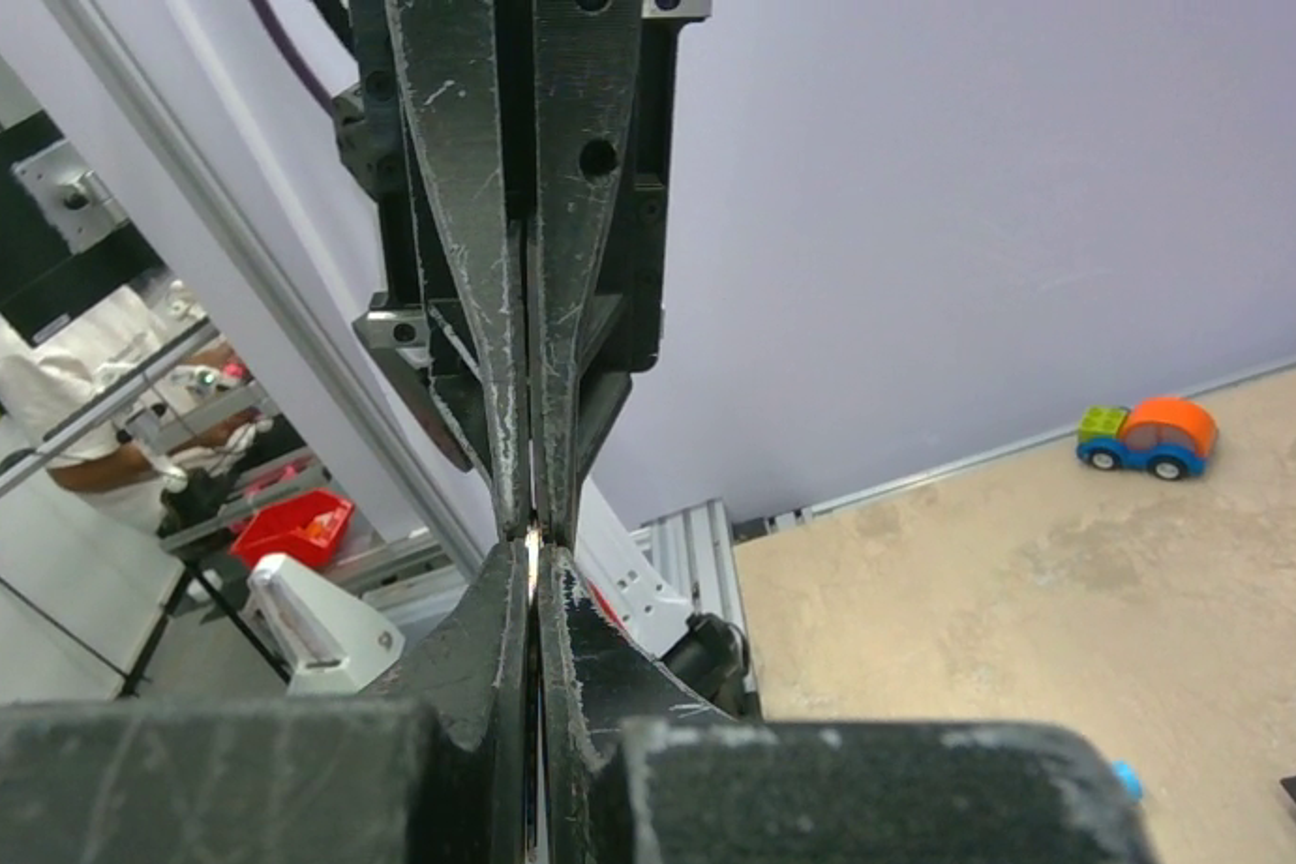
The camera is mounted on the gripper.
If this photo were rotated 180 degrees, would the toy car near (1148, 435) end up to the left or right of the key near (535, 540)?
left
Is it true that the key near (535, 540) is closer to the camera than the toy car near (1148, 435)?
yes
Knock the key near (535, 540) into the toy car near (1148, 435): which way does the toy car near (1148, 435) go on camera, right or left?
right
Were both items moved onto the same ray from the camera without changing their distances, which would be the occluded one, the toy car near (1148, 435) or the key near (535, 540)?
the toy car
